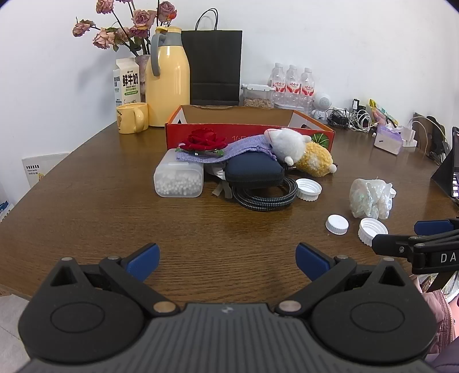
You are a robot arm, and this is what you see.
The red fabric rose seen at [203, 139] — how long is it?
~0.054 m

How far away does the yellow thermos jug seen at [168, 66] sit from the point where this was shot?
~0.511 m

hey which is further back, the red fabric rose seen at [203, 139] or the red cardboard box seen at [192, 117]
the red cardboard box

